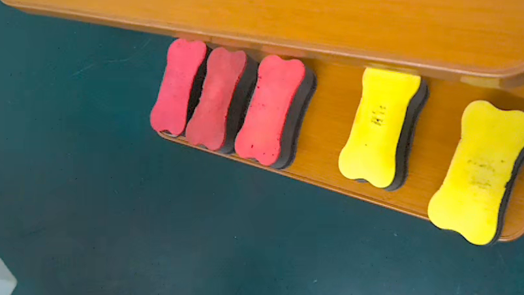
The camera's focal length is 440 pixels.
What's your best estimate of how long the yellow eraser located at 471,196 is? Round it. 7 centimetres
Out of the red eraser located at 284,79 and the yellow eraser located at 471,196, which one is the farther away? the red eraser
